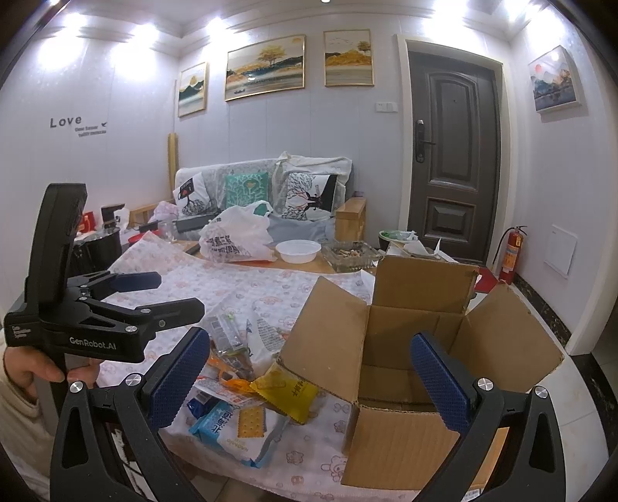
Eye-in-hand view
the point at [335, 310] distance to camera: 0.25 m.
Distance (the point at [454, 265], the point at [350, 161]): 1.61 m.
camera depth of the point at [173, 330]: 0.40 m.
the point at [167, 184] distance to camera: 2.16 m.
